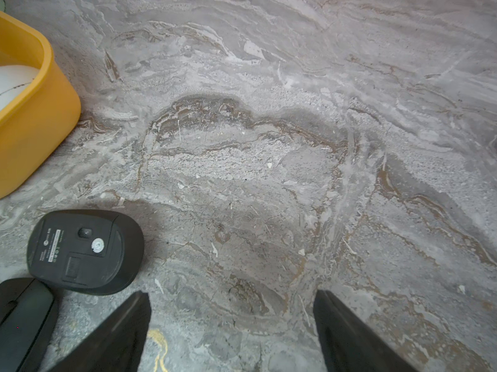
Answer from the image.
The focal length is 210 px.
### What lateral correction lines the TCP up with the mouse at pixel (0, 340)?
Left: 16.3cm

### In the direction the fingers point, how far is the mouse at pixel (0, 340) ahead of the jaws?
2.0cm

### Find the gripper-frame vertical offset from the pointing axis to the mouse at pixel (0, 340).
Down: 6.8cm

